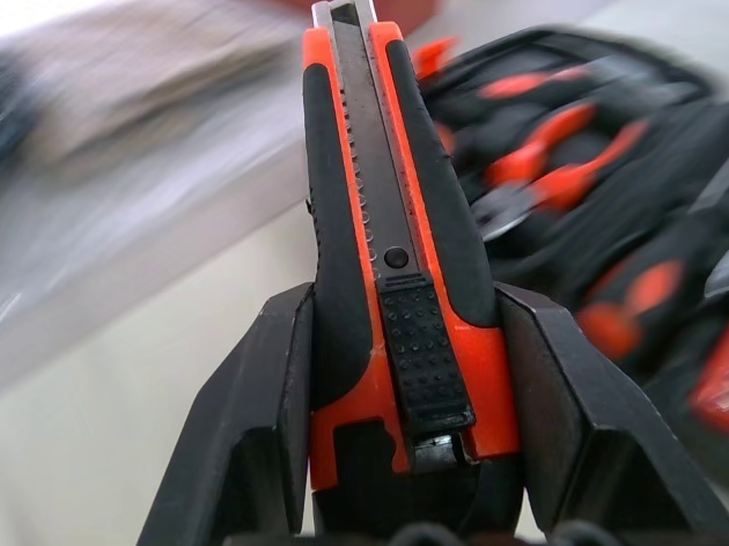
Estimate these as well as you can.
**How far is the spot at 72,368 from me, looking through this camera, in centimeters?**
18.6

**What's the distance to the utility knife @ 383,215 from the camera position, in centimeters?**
10.2

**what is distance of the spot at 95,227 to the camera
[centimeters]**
23.8

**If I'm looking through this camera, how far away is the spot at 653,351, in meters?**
0.164

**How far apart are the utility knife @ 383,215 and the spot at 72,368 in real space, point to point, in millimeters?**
159

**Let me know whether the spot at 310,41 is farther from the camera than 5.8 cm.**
Yep

